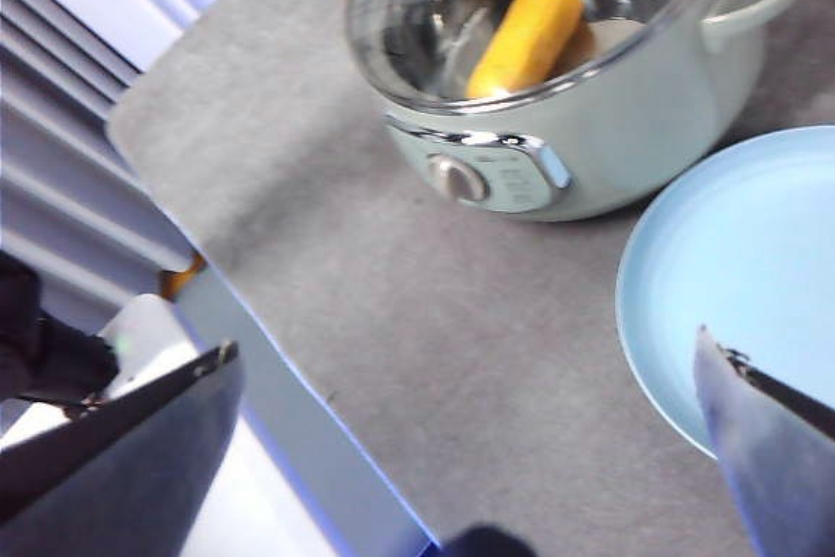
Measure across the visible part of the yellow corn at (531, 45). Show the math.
Real size ≈ 4.5 cm
Endpoints: (498, 27), (558, 60)
Size in pixels = √((558 − 498)² + (60 − 27)²) = 68 px
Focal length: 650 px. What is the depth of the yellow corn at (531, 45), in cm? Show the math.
Distance = focal length × real size ÷ size in pixels = 650 × 4.5 ÷ 68 = 43.0 cm
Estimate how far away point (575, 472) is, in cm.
36.0
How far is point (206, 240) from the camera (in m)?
0.588
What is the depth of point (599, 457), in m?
0.359
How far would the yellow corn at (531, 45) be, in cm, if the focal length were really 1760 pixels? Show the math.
Distance = focal length × real size ÷ size in pixels = 1760 × 4.5 ÷ 68 = 116.5 cm
